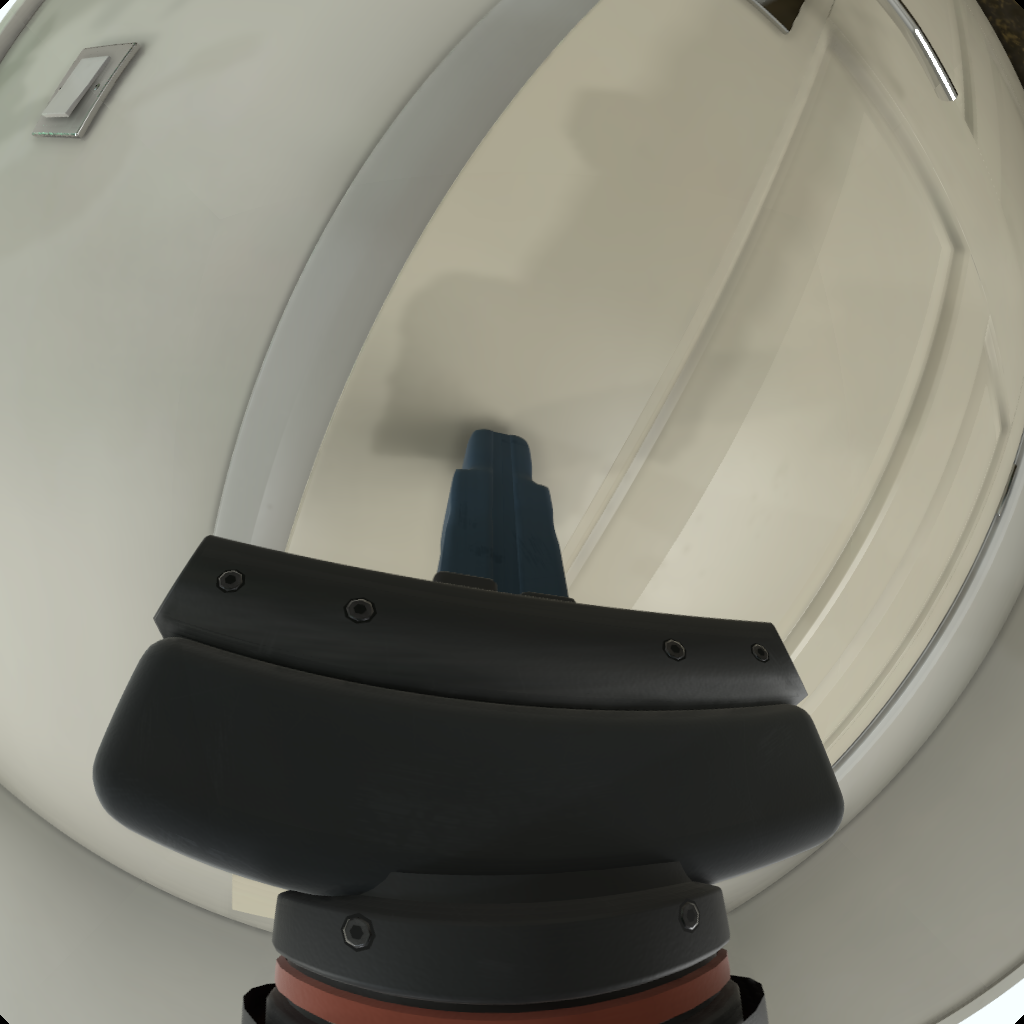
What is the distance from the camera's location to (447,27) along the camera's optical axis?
0.141 meters

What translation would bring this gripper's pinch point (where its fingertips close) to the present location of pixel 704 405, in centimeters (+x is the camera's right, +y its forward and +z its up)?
(9.3, 2.7, 2.9)

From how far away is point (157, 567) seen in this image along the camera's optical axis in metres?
0.233

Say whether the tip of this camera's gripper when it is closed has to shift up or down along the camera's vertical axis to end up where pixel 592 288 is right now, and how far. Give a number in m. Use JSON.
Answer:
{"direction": "up", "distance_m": 0.061}

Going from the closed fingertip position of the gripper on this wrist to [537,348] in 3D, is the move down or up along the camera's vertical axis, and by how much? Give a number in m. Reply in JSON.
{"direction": "up", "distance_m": 0.038}

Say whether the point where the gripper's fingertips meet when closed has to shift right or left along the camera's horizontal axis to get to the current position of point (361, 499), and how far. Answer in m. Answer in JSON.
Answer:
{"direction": "left", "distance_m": 0.048}

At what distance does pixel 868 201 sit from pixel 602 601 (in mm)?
291

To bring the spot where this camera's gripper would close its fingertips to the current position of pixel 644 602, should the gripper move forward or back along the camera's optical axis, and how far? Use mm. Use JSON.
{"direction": "forward", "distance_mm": 56}

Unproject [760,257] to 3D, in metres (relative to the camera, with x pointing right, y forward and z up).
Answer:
(0.118, 0.157, 0.121)

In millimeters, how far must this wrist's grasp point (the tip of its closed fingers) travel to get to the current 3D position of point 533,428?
18

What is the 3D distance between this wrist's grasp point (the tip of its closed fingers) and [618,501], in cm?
6.8

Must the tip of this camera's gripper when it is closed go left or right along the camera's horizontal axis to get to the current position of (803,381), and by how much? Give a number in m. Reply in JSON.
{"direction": "right", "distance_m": 0.156}

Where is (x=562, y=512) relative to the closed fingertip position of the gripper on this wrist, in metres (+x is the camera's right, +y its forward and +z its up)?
(0.026, 0.020, -0.020)

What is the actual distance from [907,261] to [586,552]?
0.983 ft

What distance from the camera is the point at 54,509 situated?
203mm

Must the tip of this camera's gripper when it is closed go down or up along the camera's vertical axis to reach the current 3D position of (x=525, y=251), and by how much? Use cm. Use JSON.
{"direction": "up", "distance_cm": 6.9}

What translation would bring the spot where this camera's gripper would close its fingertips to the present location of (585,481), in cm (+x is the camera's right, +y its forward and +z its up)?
(3.5, 1.7, -0.7)

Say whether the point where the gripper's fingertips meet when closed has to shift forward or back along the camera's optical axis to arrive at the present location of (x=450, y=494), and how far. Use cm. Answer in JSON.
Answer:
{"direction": "back", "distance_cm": 4.0}

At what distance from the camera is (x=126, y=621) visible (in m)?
0.242

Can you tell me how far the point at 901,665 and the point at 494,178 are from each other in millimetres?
692
